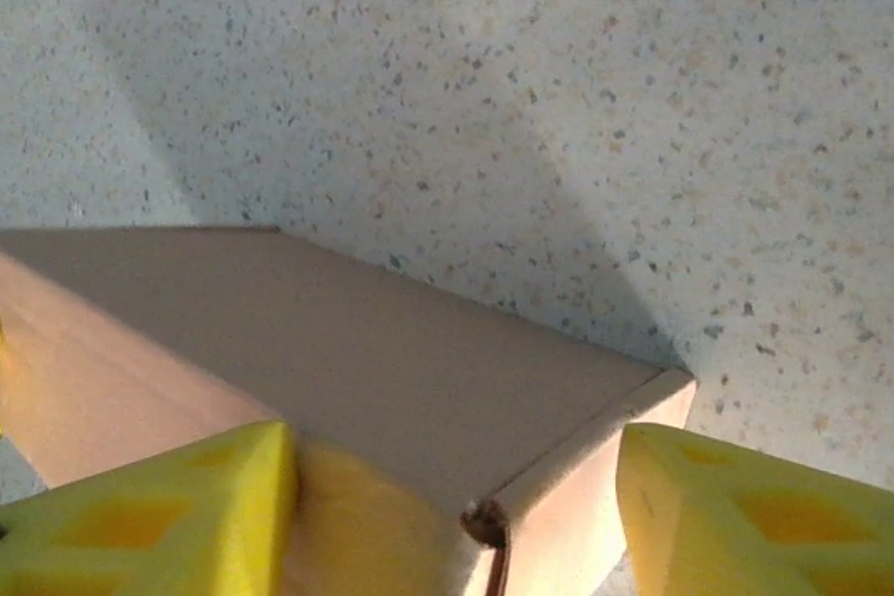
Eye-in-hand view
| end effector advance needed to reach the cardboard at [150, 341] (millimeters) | 21 |
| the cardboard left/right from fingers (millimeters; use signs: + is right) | -51 |
